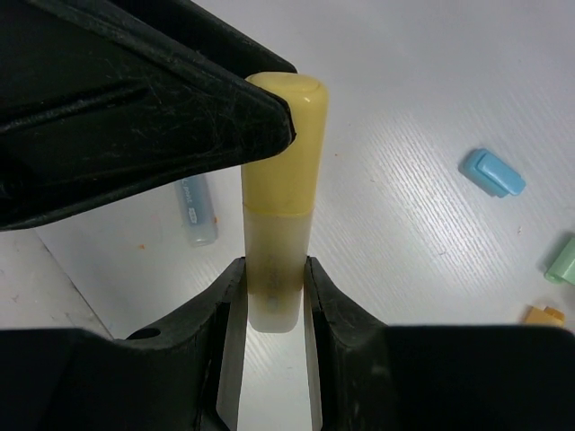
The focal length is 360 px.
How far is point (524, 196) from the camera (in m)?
0.289
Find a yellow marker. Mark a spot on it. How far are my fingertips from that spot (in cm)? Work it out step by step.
Where the fingertips would meet: at (276, 264), depth ≈ 14.9 cm
Yellow marker: at (278, 184), depth ≈ 10.4 cm
Forward = object depth − fingertip depth = 10.4 − 14.9 = -4.5 cm
Right of the fingertips ≈ 0.2 cm
Down from the fingertips ≈ -2.9 cm
Straight-line distance = √(forward² + right² + down²) = √((-4.5)² + 0.2² + (-2.9)²) = 5.4 cm
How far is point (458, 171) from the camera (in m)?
0.290
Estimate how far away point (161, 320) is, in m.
0.083
